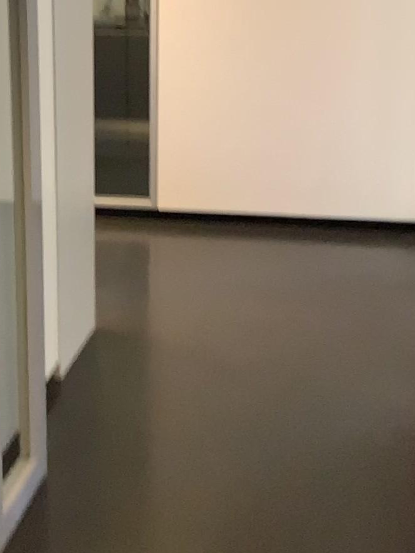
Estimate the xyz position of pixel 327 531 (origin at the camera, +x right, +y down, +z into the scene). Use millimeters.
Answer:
(317, 675, 2749)

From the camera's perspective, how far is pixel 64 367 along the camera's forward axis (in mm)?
3641

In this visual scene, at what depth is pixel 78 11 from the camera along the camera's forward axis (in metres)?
3.48

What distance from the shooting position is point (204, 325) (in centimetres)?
409

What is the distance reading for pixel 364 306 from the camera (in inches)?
171

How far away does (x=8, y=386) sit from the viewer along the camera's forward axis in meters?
2.59

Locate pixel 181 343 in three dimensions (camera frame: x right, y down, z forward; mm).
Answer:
(-101, 259, 3906)

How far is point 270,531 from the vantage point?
8.99 feet

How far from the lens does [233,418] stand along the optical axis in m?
3.33

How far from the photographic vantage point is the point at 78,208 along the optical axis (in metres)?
3.67

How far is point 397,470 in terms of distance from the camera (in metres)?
3.05
